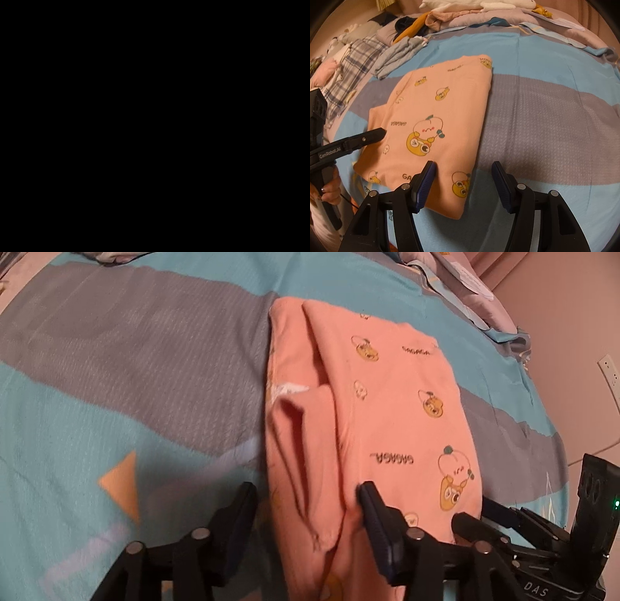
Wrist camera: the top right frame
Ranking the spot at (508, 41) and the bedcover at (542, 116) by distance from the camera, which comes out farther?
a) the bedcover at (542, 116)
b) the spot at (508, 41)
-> b
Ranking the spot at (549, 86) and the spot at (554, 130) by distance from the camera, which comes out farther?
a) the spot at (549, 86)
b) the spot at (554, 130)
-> a
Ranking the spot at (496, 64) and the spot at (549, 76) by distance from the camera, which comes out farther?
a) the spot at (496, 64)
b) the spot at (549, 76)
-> a
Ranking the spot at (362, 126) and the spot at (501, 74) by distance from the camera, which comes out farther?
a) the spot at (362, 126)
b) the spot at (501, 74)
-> a
